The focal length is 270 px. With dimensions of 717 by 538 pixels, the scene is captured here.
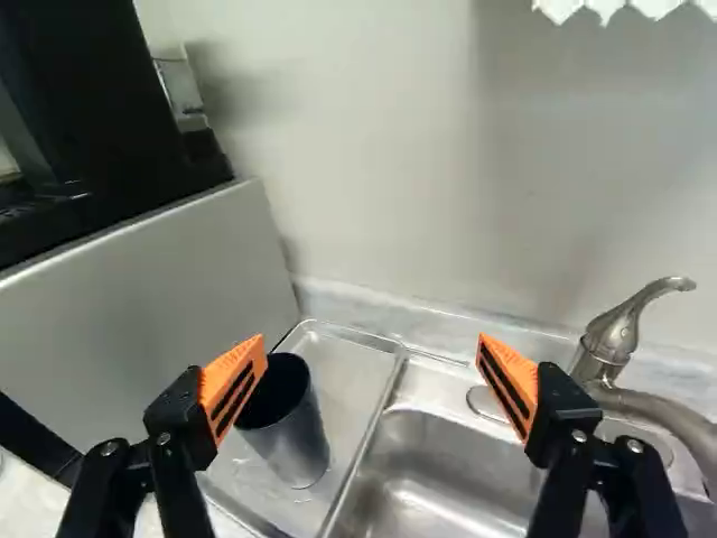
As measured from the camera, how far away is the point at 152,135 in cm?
29.7

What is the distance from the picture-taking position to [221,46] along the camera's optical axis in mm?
388

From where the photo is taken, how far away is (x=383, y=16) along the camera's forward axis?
0.983ft

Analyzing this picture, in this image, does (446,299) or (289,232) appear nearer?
(446,299)

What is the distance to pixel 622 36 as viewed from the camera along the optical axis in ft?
0.778

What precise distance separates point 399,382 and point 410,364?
4.2 centimetres

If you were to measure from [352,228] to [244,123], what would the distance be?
247 mm

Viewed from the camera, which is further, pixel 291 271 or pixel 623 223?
pixel 291 271

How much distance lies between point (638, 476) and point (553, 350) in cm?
38.2

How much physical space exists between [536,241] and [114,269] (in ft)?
1.617

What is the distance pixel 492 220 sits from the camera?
37.4 cm

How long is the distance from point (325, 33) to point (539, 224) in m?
0.368

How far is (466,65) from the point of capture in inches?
11.62

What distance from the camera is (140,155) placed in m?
0.289

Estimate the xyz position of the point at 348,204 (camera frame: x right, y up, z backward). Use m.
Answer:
(-0.033, 0.127, -0.449)

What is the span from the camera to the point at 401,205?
1.360 feet

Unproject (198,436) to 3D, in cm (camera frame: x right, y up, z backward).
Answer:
(-7.2, -6.7, -11.3)

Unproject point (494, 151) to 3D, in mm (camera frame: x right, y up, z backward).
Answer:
(156, 158, -329)

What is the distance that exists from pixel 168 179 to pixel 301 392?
30.4 cm

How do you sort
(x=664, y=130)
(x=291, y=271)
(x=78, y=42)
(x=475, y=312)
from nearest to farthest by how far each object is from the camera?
(x=78, y=42), (x=664, y=130), (x=475, y=312), (x=291, y=271)

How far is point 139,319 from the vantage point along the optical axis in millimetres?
287

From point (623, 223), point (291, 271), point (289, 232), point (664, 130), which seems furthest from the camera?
point (291, 271)

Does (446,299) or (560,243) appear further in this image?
(446,299)
